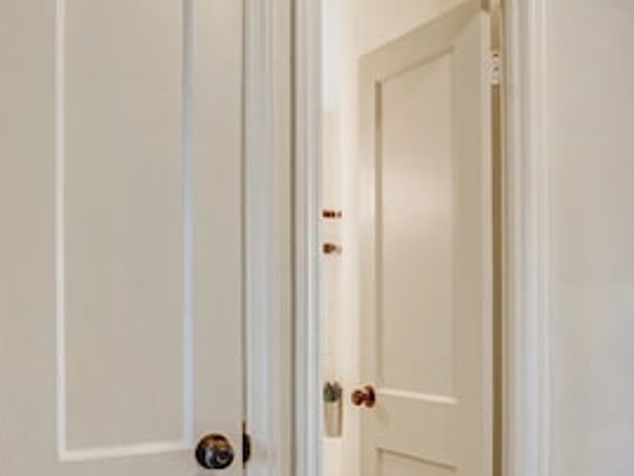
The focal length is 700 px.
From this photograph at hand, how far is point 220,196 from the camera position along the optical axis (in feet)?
4.96

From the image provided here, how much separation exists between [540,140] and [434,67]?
1.68ft

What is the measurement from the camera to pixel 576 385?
195 cm

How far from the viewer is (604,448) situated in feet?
6.48

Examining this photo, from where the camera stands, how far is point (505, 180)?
2.02 metres

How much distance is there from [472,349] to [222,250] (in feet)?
2.96

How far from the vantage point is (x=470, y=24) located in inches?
85.8

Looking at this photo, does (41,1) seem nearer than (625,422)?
Yes

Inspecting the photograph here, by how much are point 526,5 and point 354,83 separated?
3.32 ft

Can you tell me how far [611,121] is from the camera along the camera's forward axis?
6.96 feet

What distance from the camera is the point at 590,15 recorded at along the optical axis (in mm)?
2119

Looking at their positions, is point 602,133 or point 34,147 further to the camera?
point 602,133

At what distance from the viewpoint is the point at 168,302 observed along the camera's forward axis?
4.74 feet

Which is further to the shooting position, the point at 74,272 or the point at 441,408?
the point at 441,408

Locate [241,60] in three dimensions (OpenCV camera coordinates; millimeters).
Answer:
(-154, -369, 1571)

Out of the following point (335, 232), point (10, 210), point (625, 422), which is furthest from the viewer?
point (335, 232)

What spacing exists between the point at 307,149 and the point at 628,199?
1.11 metres

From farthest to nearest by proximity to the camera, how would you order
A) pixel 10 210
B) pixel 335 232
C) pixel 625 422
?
1. pixel 335 232
2. pixel 625 422
3. pixel 10 210

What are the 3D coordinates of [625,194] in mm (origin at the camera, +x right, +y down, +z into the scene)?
(953, -129, 2119)

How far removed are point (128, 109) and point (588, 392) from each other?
57.3 inches

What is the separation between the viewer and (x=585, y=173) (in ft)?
6.74

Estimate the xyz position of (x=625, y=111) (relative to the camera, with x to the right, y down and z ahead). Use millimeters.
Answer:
(953, -379, 2152)

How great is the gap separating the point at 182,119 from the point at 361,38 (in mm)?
1597
